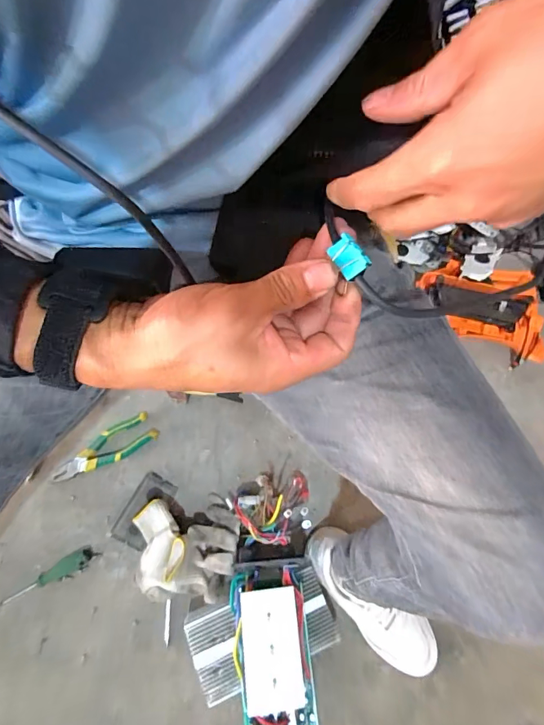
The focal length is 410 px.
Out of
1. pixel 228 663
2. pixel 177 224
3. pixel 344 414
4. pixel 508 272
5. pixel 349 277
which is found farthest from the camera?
pixel 508 272

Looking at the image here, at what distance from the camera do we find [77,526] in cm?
73.0

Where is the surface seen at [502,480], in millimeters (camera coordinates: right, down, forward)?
(161, 82, 290)

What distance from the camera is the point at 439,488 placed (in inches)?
11.85

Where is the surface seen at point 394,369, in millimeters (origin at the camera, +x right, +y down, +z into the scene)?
(93, 5, 315)

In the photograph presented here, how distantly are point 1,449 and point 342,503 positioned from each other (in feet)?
1.77

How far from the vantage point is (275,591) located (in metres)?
0.61

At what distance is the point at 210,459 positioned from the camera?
2.552 feet

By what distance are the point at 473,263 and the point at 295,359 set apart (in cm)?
77.4

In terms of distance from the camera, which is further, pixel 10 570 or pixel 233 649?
pixel 10 570

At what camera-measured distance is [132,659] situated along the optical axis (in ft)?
2.21

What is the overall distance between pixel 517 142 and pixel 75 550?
2.691 feet

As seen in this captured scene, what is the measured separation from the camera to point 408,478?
0.31 metres

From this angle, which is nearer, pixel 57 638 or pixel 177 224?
pixel 177 224

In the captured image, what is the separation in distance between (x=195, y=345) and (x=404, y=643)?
0.67m

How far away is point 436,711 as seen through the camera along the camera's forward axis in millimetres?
657

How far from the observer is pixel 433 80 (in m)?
0.18

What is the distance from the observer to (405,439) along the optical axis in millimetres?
309

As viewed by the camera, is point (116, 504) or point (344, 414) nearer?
point (344, 414)

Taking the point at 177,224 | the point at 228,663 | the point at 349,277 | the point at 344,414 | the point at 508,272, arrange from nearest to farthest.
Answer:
the point at 349,277 < the point at 177,224 < the point at 344,414 < the point at 228,663 < the point at 508,272

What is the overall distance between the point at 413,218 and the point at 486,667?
2.583 ft

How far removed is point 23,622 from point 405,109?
871 mm

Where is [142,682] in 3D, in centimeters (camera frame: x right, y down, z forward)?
(-20.9, 51.5, 66.3)
